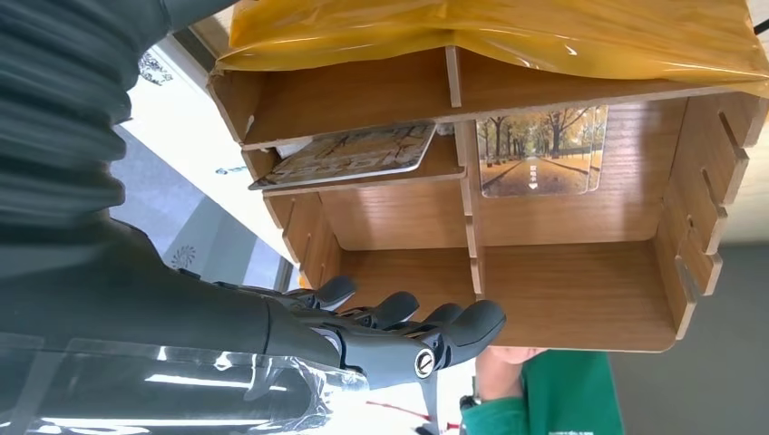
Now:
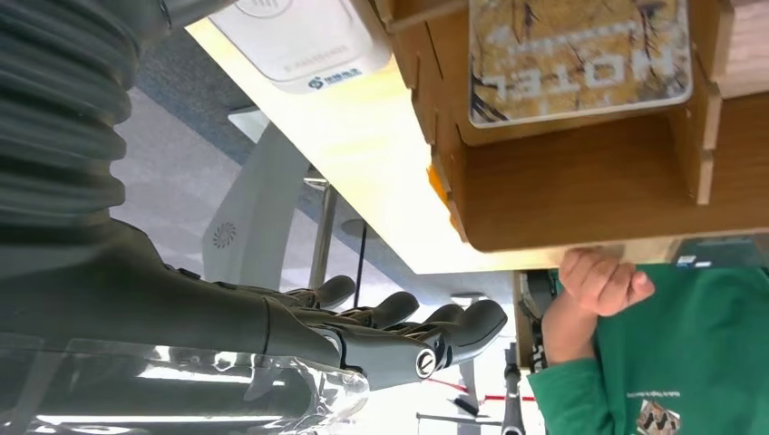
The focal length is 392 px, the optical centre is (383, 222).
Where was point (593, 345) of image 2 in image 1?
[521, 385]
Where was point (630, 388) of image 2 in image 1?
[552, 427]
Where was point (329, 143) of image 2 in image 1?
[253, 204]
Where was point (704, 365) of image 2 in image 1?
[615, 408]
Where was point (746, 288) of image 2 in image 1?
hidden
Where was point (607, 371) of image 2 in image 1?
[532, 410]
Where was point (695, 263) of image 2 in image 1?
hidden
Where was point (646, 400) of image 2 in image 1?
out of view
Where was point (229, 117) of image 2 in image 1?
hidden
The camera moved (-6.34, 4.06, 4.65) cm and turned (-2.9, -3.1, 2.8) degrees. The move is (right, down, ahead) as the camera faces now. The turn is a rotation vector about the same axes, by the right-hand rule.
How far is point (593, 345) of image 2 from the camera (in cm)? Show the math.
Same point in image 1: (521, 385)
Lens distortion: small
Corrected for the turn = (521, 385) rotated by (2.9, 3.1, -2.8) degrees = (550, 358)
Shift in x = 550 - 593 = -43 px
Pixels from centre = 550 - 383 = 167 px
Depth = (focal length × move right - pixels from centre × move ahead) / shift = (392 × (-6.34) - 167 × 4.65) / (-43) = (-2485.28 - 776.55) / (-43) = -3261.83 / (-43) = 75.9 cm
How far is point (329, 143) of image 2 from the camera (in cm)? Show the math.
Same point in image 1: (253, 204)
Lens distortion: small
Corrected for the turn = (253, 204) rotated by (2.9, 3.1, -2.8) degrees = (275, 190)
Shift in x = 275 - 329 = -54 px
Pixels from centre = 275 - 383 = -108 px
Depth = (focal length × move right - pixels from centre × move ahead) / shift = (392 × (-6.34) - (-108) × 4.65) / (-54) = (-2485.28 - (-502.2)) / (-54) = -1983.08 / (-54) = 36.7 cm
